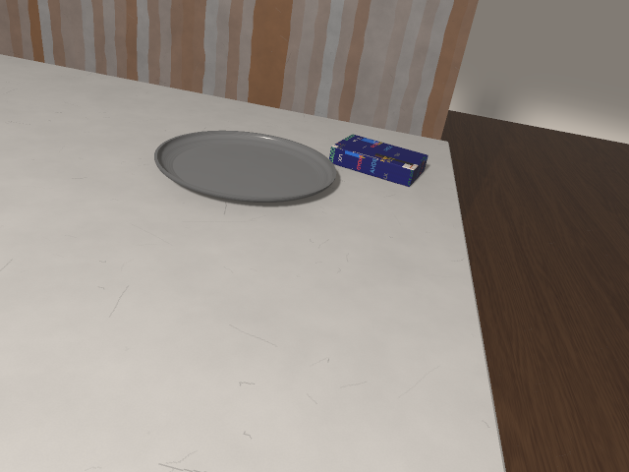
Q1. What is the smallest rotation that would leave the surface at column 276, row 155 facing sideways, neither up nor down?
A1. 90 degrees

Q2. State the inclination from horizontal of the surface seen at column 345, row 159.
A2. 90 degrees

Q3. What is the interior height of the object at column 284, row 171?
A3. 1 cm

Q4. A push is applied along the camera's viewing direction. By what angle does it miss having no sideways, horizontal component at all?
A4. 62 degrees

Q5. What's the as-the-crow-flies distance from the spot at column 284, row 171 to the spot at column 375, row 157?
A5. 11 cm

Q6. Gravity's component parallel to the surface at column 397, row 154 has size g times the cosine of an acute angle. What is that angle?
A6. 90 degrees

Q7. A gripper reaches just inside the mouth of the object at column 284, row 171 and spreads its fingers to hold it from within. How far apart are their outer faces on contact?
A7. 19 cm

